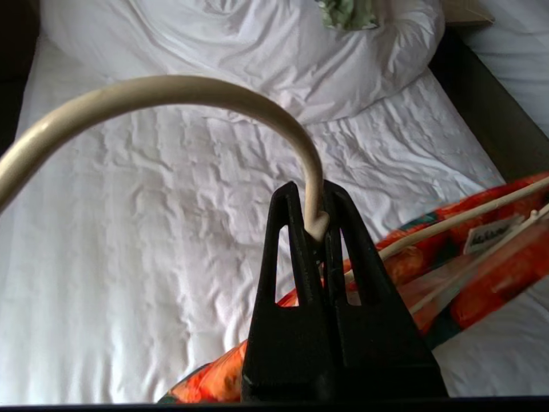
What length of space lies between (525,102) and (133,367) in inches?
68.00

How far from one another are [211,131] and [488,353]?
2.583 feet

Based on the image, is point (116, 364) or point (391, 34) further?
point (391, 34)

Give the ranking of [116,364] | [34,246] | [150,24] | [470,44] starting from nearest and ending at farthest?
[116,364] → [34,246] → [150,24] → [470,44]

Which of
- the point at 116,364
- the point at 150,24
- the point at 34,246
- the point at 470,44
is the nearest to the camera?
the point at 116,364

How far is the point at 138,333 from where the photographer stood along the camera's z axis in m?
0.666

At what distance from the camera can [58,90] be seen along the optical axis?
101.1 cm

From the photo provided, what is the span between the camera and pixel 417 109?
41.89 inches

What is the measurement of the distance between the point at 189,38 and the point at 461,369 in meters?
0.911

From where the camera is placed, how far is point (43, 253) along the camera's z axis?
2.423 feet

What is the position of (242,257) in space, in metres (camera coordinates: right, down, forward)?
(-0.069, 0.107, 0.769)

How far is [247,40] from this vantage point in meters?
0.866

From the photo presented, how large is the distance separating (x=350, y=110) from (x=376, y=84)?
3.67 inches

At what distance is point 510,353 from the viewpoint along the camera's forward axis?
68.4cm

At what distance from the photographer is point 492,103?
172.5 centimetres

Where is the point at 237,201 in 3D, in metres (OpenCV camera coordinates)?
(-0.087, -0.010, 0.850)

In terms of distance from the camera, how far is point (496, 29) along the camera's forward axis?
5.320ft

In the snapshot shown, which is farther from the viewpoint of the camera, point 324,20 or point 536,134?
point 536,134

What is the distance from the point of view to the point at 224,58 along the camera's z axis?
2.922ft

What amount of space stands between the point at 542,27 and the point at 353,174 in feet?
3.827

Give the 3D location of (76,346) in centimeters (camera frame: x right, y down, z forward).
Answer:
(-34.7, 24.6, 64.3)

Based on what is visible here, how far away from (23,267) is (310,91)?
2.441 ft

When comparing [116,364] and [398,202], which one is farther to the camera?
[398,202]
